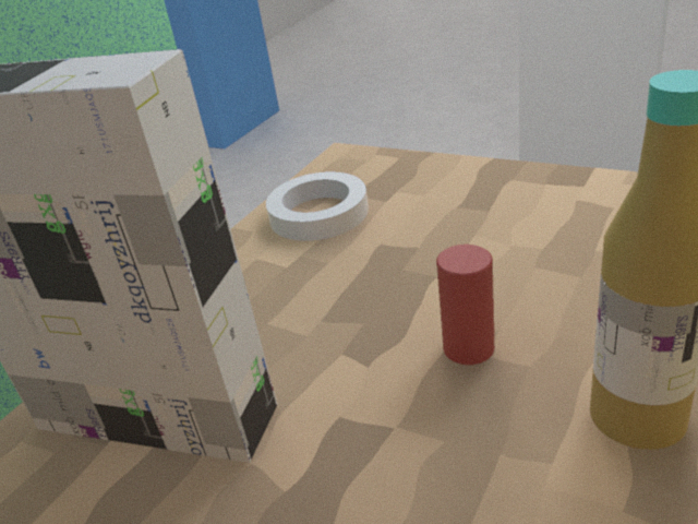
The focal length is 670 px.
distance from camera to the bottle located at (659, 273)? Answer in centimetres. Round it. Leave out the unit.
37

How far off is the spot at pixel (237, 413) from the spot at pixel (57, 480)? Answer in centimetres. Round it. Leave out the unit.
15

Estimate how far from the lens the box located at (88, 243) is. Answer in centimetres. Round it. Leave out the unit.
39

